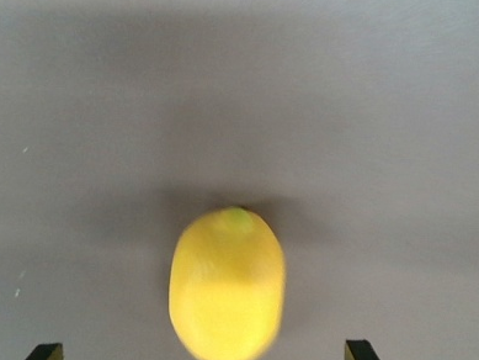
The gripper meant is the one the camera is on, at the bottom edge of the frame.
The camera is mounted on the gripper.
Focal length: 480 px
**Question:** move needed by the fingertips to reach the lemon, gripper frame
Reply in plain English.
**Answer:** Roughly 8 mm to the right, 12 mm up and 68 mm forward.

